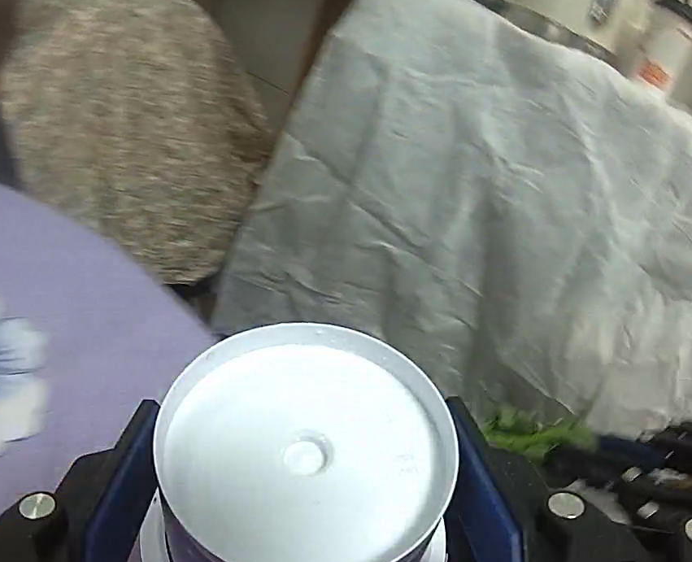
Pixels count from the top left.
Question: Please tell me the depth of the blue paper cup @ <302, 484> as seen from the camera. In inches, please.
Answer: 3.6 in.

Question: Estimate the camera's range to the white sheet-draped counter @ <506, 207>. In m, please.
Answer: 0.608 m.

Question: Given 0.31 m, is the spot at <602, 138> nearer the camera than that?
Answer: No.

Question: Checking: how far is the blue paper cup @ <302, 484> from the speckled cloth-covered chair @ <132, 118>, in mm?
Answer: 739 mm.

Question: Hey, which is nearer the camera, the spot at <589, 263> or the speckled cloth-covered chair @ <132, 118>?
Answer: The spot at <589, 263>.

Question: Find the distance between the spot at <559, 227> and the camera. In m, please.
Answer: 0.566 m.

